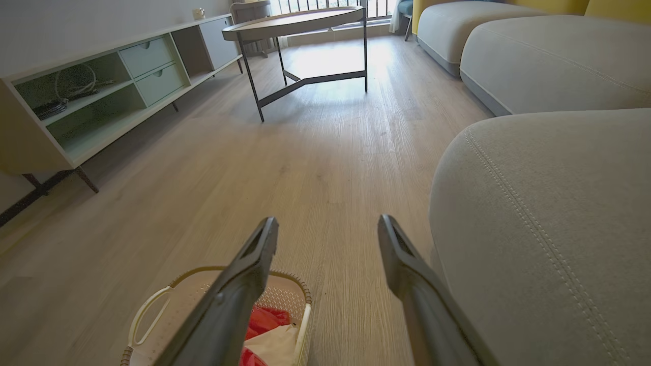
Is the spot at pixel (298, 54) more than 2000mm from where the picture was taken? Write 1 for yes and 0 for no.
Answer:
1
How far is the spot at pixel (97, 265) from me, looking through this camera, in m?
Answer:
About 0.781m
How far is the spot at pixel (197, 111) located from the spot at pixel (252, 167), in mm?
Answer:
About 1034mm
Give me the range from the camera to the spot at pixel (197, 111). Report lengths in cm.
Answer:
About 181.5cm
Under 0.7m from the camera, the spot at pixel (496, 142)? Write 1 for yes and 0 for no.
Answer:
1
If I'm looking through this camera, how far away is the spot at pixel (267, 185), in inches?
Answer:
About 38.6in
